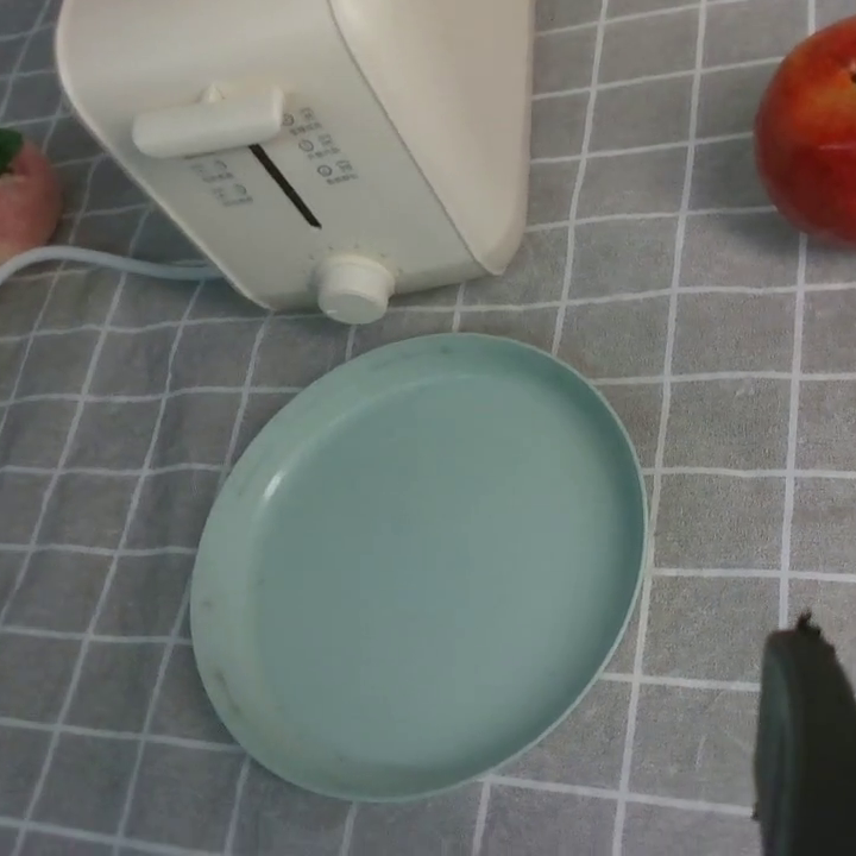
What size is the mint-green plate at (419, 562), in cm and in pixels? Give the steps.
True size ≈ 18.8 cm
Edge pixels: (263, 764), (573, 371)
Apparent size = √((573 - 263)² + (764 - 371)²) = 501 px
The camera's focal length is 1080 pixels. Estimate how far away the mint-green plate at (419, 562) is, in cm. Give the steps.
Distance = focal length × true size / apparent size = 1080 × 18.8 / 501 = 40.5 cm
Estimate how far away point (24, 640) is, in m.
0.474
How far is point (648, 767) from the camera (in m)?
0.357
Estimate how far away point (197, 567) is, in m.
0.441
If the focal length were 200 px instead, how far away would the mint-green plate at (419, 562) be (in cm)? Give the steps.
Distance = focal length × true size / apparent size = 200 × 18.8 / 501 = 7.5 cm
